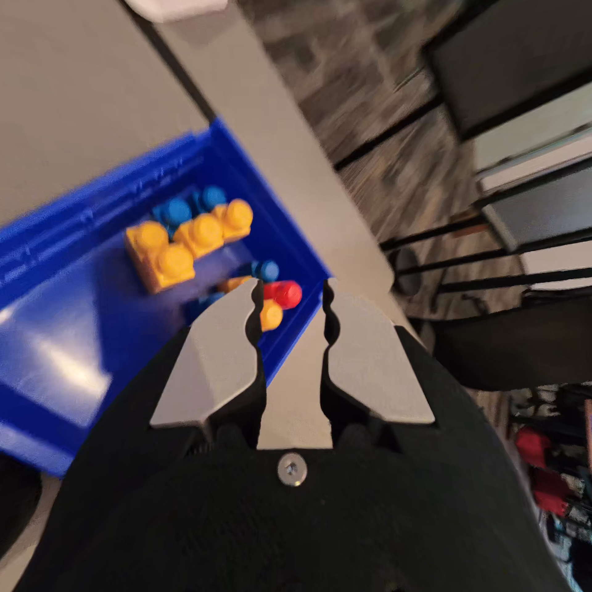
From the camera's point of view, which is nearer: the bench located at 80,83 or the spot at pixel 375,48?
Answer:
bench located at 80,83
Which of the spot at pixel 485,345 and the spot at pixel 218,355 is the camera farther from?
Answer:
spot at pixel 485,345
What is the depth value of the spot at pixel 335,192? Report lengths in inches. Just the number.
Answer:
19.2
what is distance of the spot at pixel 268,355 to the camera
Report lengths in inches. Just the number.
Answer:
10.7
The spot at pixel 87,70 is further than the spot at pixel 423,408 by how much? Report lengths in inches. Just the number.
Answer:
7.6
